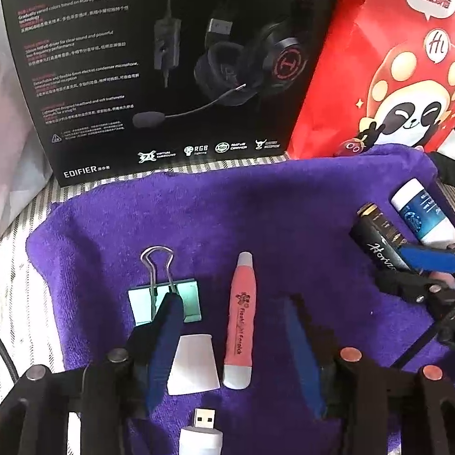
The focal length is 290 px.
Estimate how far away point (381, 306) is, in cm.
19.2
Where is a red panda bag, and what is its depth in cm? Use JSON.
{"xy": [409, 26], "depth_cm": 14.3}
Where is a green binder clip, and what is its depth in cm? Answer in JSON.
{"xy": [144, 298], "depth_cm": 15.5}
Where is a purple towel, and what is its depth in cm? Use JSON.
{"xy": [291, 212], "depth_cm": 22.1}
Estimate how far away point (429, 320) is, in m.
0.190
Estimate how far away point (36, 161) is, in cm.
18.5
